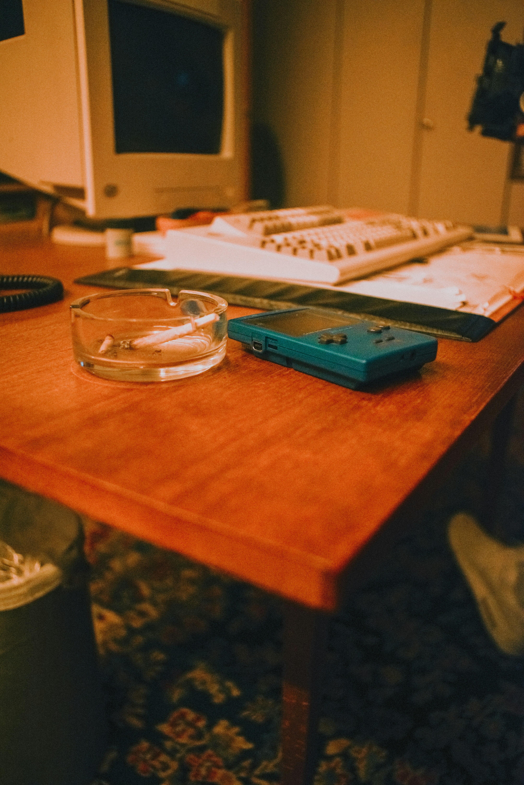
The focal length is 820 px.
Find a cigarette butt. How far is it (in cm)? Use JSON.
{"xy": [174, 331], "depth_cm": 55.3}
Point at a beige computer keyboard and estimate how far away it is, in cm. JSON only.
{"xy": [307, 243], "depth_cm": 78.8}
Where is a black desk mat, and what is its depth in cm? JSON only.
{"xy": [300, 295], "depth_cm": 70.0}
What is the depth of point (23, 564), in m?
0.696
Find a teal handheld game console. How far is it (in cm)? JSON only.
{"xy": [333, 345], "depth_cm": 53.9}
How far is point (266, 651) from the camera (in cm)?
98.4
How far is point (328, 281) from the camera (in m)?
0.746
